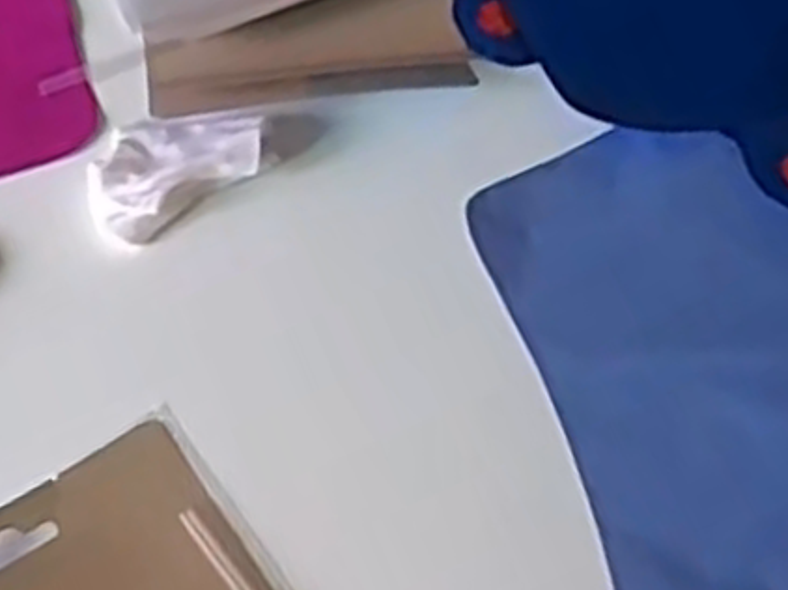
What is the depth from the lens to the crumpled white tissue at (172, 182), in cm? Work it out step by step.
Opposite edges: (95, 225), (266, 117)
Actual size parallel to the image plane ≈ 6.9 cm
Apparent size = sqrt((266 - 95)^2 + (225 - 117)^2) = 202 px
Focal length ≈ 1320 px
Depth = focal length * actual size / apparent size = 1320 * 6.9 / 202 = 45.1 cm
